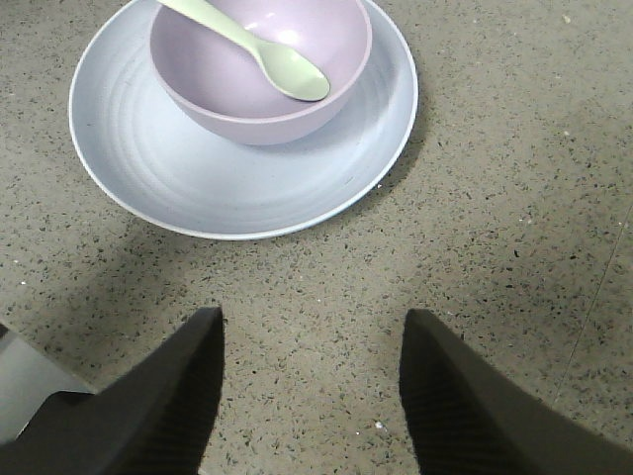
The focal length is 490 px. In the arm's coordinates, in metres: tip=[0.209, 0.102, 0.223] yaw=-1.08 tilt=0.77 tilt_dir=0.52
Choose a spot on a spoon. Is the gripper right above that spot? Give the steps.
Spoon: pixel (289, 71)
Going straight down, the gripper lands at: (315, 391)
Offset right in the image: about -0.021 m
Offset up in the image: about 0.207 m
Image right, in the arm's axes = (cos(yaw), sin(yaw)) = (cos(-1.08), sin(-1.08)) = (0.471, -0.882)
Image up, in the arm's axes = (-sin(yaw), cos(yaw)) = (0.882, 0.471)
Move = offset right * image right + offset up * image up = -0.021 * (0.471, -0.882) + 0.207 * (0.882, 0.471) = (0.173, 0.116) m
Target = tip + move = (0.209, 0.102) + (0.173, 0.116) = (0.382, 0.218) m
Distance to move = sqrt(0.173^2 + 0.116^2) = 0.208 m
Lined up (within 0.02 m)? 0.208 >= 0.02, so no
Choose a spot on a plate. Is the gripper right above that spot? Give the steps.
Plate: pixel (192, 182)
Going straight down, the gripper lands at: (315, 391)
Offset right in the image: about -0.077 m
Offset up in the image: about 0.121 m
Image right, in the arm's axes = (cos(yaw), sin(yaw)) = (cos(-1.08), sin(-1.08)) = (0.471, -0.882)
Image up, in the arm's axes = (-sin(yaw), cos(yaw)) = (0.882, 0.471)
Move = offset right * image right + offset up * image up = -0.077 * (0.471, -0.882) + 0.121 * (0.882, 0.471) = (0.070, 0.125) m
Target = tip + move = (0.209, 0.102) + (0.070, 0.125) = (0.279, 0.227) m
Distance to move = sqrt(0.070^2 + 0.125^2) = 0.143 m
Lined up (within 0.02 m)? 0.143 >= 0.02, so no
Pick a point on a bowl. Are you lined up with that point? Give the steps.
Bowl: pixel (210, 76)
Going straight down, the gripper lands at: (315, 391)
Offset right in the image: about -0.073 m
Offset up in the image: about 0.198 m
Image right, in the arm's axes = (cos(yaw), sin(yaw)) = (cos(-1.08), sin(-1.08)) = (0.471, -0.882)
Image up, in the arm's axes = (-sin(yaw), cos(yaw)) = (0.882, 0.471)
Move = offset right * image right + offset up * image up = -0.073 * (0.471, -0.882) + 0.198 * (0.882, 0.471) = (0.140, 0.158) m
Target = tip + move = (0.209, 0.102) + (0.140, 0.158) = (0.349, 0.260) m
Distance to move = sqrt(0.140^2 + 0.158^2) = 0.211 m
Lined up (within 0.02 m)? 0.211 >= 0.02, so no
